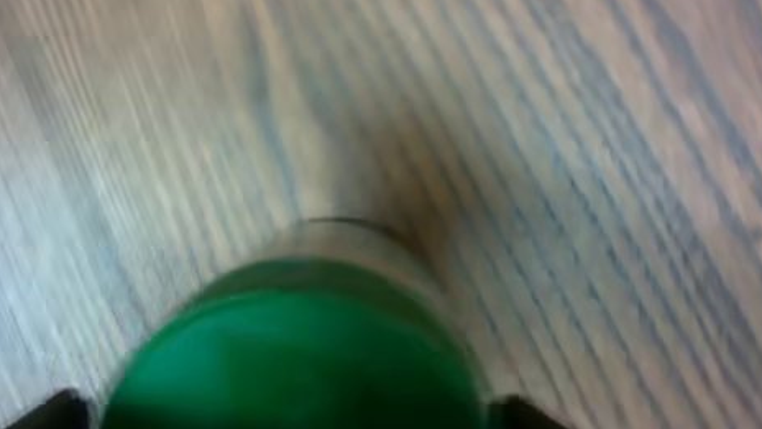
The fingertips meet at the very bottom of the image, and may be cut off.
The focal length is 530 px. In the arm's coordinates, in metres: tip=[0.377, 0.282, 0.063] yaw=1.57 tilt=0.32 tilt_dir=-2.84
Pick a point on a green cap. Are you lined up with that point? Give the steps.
Green cap: pixel (296, 400)
Going straight down, the gripper lands at: (302, 420)
Offset right in the picture ≈ 0.001 m
Offset up in the picture ≈ 0.014 m
Picture right, in the arm's axes = (cos(yaw), sin(yaw)) = (cos(1.57), sin(1.57)) = (0.001, 1.000)
Picture up, in the arm's axes = (-sin(yaw), cos(yaw)) = (-1.000, 0.001)
Move = offset right * picture right + offset up * picture up = 0.001 * (0.001, 1.000) + 0.014 * (-1.000, 0.001) = (-0.014, 0.001) m
New position = tip + move = (0.377, 0.282) + (-0.014, 0.001) = (0.363, 0.283) m
Distance to move = sqrt((-0.014)^2 + 0.001^2) = 0.014 m
Lined up (within 0.02 m)? 0.014 < 0.02, so yes
